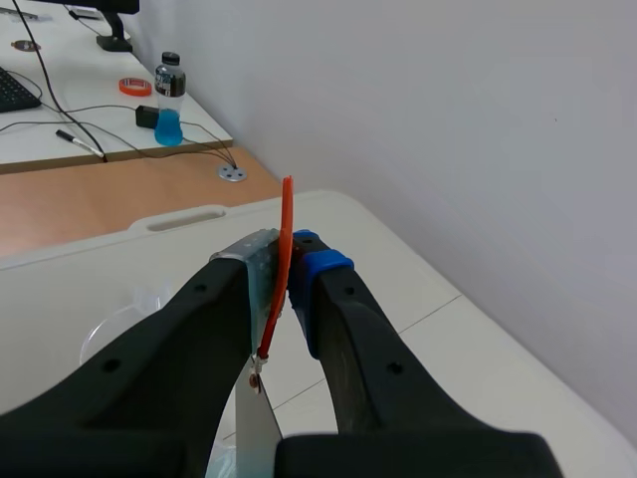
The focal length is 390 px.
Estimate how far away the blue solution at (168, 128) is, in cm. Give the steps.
Real size ≈ 8.9 cm
Edge pixels: (168, 110), (168, 145)
Apparent size = 145 - 110 = 35 px
Distance = focal length · real size / apparent size = 390 · 8.9 / 35 = 99.2 cm
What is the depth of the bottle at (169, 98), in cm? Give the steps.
Real size ≈ 22.5 cm
Edge pixels: (169, 145), (171, 52)
Apparent size = √((171 - 169)² + (145 - 52)²) = 93 px
Distance = focal length · real size / apparent size = 390 · 22.5 / 93 = 94.4 cm
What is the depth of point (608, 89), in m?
0.472
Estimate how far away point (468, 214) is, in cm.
65.8
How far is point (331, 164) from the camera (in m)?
0.869
